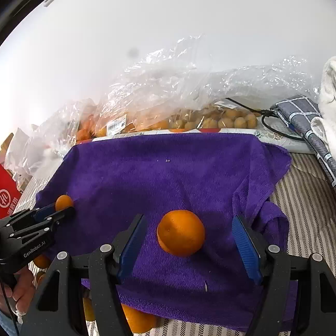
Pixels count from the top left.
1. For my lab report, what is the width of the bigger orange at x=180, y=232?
4 cm
